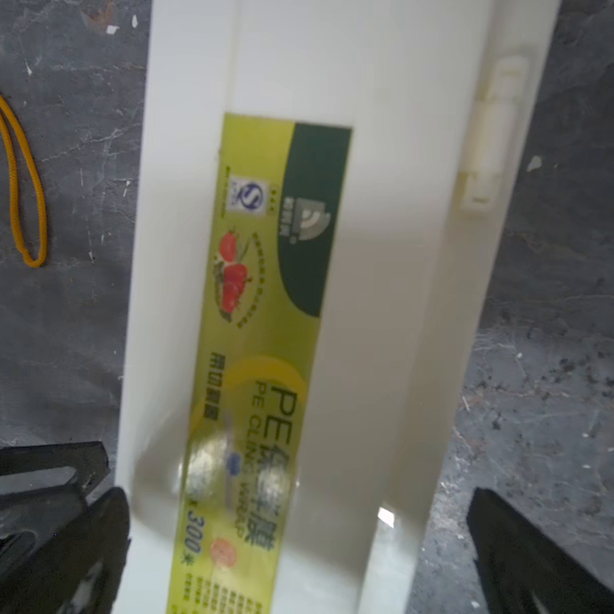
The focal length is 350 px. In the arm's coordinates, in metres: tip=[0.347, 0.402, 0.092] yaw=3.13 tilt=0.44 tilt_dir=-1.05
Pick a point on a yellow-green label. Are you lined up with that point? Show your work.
Yellow-green label: at (281, 160)
Where the gripper would land: (313, 503)
Error right in the picture ~ -0.005 m
Error up in the picture ~ 0.082 m
Picture right, in the arm's axes = (cos(yaw), sin(yaw)) = (cos(3.13), sin(3.13)) = (-1.000, 0.012)
Picture up, in the arm's axes = (-sin(yaw), cos(yaw)) = (-0.012, -1.000)
Move = error right * picture right + error up * picture up = -0.005 * (-1.000, 0.012) + 0.082 * (-0.012, -1.000) = (0.004, -0.082) m
Target = tip + move = (0.347, 0.402) + (0.004, -0.082) = (0.351, 0.320) m
Length of the move = sqrt(0.004**2 + (-0.082)**2) = 0.082 m
Lined up (within 0.02 m)? 0.082 >= 0.02, so no
